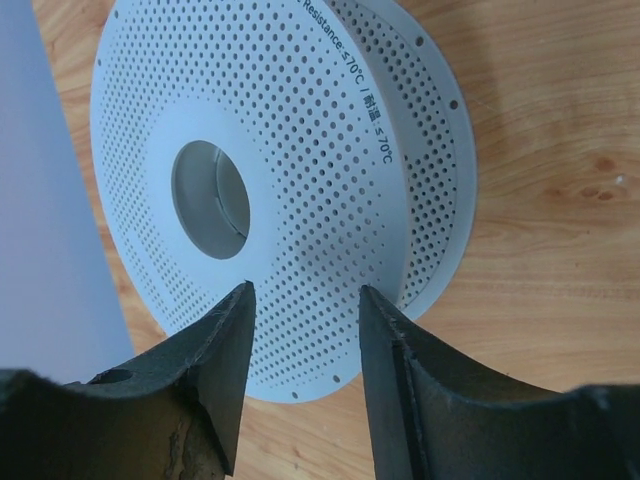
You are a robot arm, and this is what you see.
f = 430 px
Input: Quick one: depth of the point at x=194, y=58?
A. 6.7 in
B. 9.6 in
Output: A.
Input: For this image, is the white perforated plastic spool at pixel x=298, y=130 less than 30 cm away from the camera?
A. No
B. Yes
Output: B.
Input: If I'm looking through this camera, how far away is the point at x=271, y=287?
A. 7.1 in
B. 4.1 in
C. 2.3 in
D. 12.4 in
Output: A.
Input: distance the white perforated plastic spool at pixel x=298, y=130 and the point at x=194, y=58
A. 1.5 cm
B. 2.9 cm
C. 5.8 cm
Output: C.
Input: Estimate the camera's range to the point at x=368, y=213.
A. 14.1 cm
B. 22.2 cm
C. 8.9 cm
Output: A.
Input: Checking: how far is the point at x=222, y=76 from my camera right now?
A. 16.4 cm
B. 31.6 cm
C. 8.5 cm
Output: A.
